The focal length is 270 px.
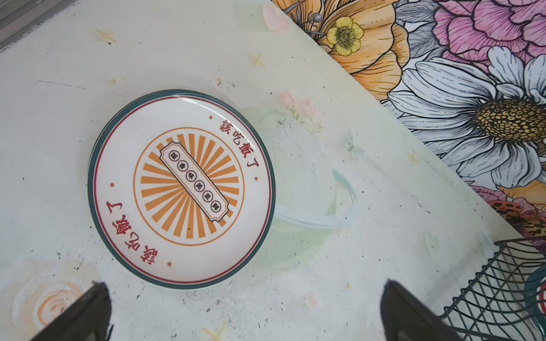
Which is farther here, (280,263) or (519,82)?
(519,82)

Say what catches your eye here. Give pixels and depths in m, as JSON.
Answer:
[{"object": "sunburst plate", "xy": [181, 186], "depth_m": 0.267}]

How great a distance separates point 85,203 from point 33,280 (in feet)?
0.211

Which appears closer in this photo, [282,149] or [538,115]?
[282,149]

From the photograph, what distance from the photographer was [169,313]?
25.8 cm

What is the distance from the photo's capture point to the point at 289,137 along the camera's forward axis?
1.263ft

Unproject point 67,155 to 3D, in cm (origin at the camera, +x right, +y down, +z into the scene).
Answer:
(-19.2, -1.3, 24.0)

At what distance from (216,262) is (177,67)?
0.217 meters

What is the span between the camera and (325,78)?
1.500 ft

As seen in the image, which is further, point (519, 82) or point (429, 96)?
point (429, 96)

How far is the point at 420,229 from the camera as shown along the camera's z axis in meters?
0.480

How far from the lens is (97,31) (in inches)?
11.00

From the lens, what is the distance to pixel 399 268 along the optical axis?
42.9 centimetres

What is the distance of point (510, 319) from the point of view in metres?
0.534

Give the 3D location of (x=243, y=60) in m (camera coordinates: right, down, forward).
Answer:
(-0.044, -0.148, 0.377)

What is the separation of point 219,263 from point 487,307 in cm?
45.4

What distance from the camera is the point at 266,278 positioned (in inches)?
12.52

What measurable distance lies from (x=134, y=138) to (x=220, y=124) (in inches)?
3.64
